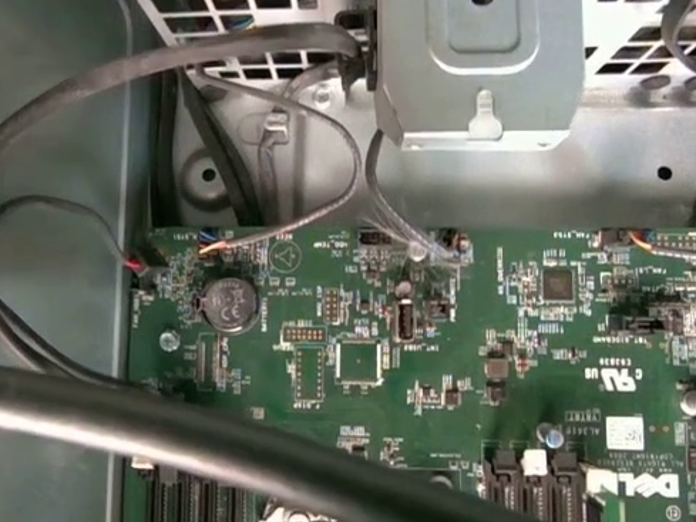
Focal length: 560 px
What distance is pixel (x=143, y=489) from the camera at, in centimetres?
20.5 cm.

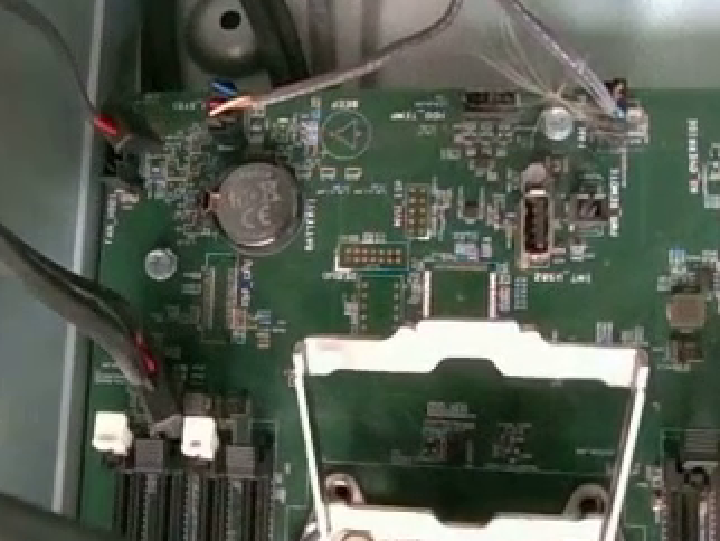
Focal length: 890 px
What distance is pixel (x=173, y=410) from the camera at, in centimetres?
18.8 cm.

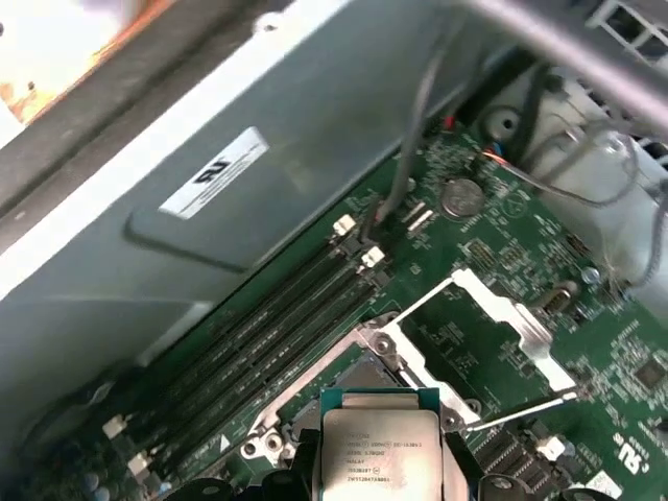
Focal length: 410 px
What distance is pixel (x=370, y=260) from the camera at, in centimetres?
19.2 cm.

